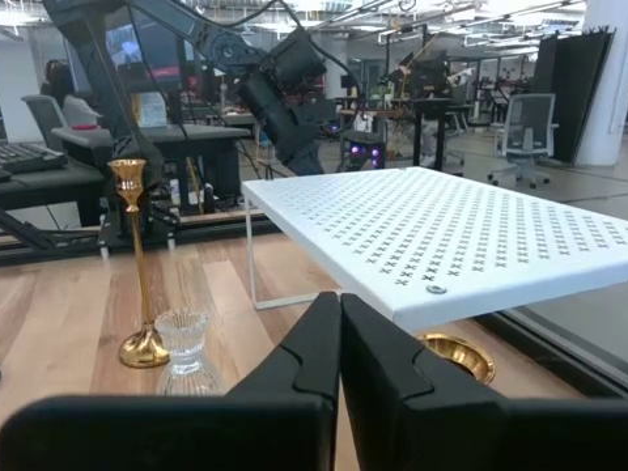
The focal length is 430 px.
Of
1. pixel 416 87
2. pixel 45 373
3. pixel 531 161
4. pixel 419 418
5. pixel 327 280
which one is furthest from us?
pixel 531 161

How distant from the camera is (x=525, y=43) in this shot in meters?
4.920

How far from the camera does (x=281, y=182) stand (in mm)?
459

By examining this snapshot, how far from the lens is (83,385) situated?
370 mm

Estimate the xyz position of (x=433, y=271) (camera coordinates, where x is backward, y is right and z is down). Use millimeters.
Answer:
(-228, 63, 19)

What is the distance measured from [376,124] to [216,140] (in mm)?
3179

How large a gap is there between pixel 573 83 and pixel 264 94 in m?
5.653

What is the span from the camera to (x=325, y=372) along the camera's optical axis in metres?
0.064

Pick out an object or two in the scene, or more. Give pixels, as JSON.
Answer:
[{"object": "gold holder", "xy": [139, 262]}]

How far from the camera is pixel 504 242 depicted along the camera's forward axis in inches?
10.69

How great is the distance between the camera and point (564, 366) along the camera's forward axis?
394mm

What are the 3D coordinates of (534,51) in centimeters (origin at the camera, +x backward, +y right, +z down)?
(-497.4, 253.8, -211.8)

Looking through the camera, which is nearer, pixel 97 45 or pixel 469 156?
pixel 97 45

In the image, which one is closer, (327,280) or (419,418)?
(419,418)

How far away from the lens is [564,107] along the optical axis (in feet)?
16.901

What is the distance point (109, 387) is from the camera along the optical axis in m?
0.367

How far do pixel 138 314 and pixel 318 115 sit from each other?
0.351m

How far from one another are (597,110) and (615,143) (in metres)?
0.466
